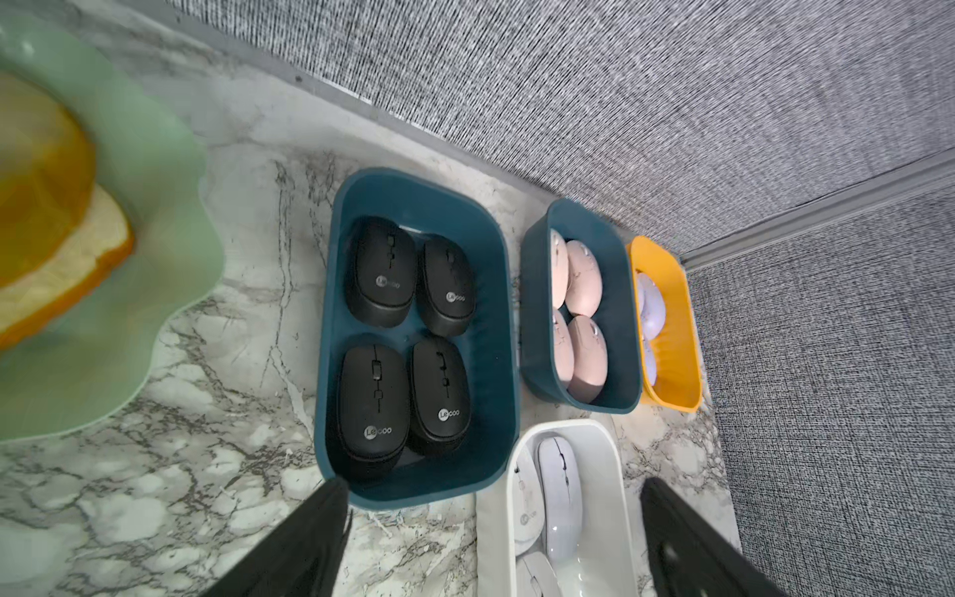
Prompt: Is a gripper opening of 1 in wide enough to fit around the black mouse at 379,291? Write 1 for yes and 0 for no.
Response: 0

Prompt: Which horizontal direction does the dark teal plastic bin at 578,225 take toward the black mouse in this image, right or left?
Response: Left

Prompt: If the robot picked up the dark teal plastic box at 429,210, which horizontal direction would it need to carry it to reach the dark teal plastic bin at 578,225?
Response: Right

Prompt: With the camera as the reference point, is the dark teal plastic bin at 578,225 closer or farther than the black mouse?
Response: Farther

